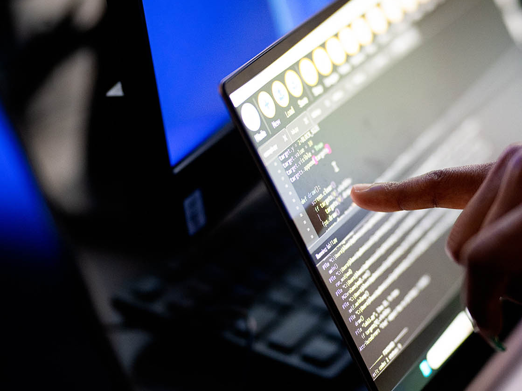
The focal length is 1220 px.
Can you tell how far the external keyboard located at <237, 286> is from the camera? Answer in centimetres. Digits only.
70.9

